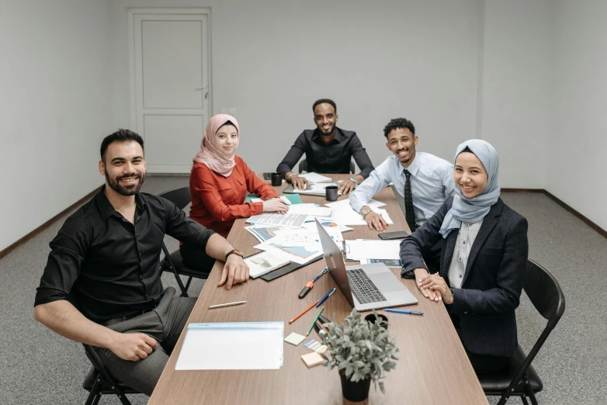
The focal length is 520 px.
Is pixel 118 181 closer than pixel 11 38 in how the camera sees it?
Yes

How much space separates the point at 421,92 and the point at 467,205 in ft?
15.9

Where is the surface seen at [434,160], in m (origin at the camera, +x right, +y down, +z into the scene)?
(0.78, -0.25, 3.12)

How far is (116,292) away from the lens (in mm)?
2016

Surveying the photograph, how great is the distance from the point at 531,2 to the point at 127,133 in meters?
5.47

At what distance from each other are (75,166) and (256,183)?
10.4ft

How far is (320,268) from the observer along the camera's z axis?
6.82 ft

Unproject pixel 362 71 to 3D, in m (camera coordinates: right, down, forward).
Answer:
(0.74, -1.65, 6.58)

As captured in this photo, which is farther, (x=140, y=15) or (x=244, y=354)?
(x=140, y=15)

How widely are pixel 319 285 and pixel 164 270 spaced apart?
3.89 ft

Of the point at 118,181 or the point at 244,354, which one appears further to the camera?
the point at 118,181

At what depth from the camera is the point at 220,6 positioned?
648 centimetres

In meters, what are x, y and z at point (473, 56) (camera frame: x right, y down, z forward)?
(2.11, -1.81, 6.45)

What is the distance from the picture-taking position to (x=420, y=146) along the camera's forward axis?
6.72 metres

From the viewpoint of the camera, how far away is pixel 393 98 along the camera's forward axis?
21.8 ft

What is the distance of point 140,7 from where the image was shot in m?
6.63

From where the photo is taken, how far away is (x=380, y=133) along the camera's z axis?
6742mm

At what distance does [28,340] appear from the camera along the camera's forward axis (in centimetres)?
293

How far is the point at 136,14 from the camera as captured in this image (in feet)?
21.9

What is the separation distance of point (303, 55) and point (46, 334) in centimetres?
467

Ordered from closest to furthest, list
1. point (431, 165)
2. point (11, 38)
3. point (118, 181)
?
point (118, 181) < point (431, 165) < point (11, 38)

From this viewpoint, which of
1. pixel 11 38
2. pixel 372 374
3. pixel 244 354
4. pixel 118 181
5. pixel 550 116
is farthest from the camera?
pixel 550 116

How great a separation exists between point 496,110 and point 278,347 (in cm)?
554
